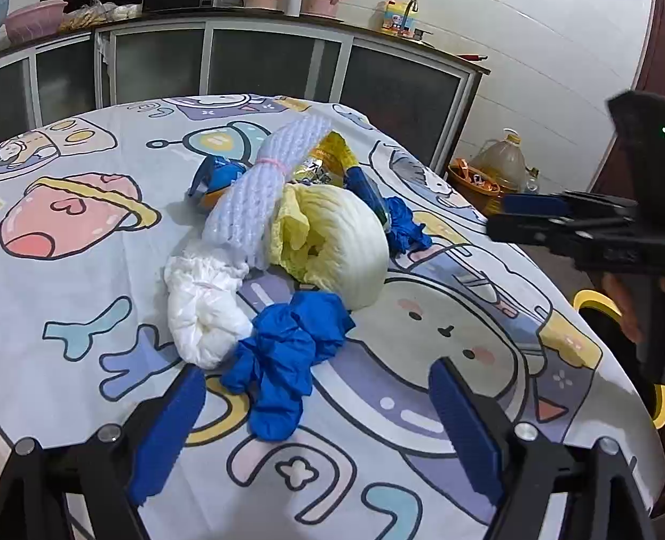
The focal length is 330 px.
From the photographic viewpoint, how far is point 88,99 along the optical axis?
47.13 inches

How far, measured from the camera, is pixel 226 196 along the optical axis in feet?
0.635

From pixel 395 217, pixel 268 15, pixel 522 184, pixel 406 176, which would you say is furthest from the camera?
pixel 522 184

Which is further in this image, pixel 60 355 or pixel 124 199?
pixel 124 199

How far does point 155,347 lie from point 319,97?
1.250 meters

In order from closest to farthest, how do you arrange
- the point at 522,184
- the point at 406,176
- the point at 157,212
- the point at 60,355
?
1. the point at 60,355
2. the point at 157,212
3. the point at 406,176
4. the point at 522,184

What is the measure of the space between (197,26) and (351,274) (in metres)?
1.400

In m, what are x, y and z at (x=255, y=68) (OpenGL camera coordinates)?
(-0.299, 0.822, -1.121)

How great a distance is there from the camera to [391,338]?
217mm

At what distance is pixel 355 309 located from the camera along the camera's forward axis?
231mm

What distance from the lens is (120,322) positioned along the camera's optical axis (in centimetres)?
17.0

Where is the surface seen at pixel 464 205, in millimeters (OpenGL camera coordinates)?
(173, 85, -401)

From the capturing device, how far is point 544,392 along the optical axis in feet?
0.660

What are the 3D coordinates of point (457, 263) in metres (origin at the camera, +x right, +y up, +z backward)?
(0.121, 0.006, -0.302)

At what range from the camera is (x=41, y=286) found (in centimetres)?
16.8

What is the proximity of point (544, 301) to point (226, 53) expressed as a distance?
1.381 meters

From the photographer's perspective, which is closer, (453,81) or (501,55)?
(453,81)

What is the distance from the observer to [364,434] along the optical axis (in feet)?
0.526

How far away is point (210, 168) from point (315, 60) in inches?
44.30

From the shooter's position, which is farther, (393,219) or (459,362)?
(393,219)

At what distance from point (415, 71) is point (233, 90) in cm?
74.4

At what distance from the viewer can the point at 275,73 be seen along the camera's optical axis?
1.130m

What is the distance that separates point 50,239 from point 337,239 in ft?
0.787
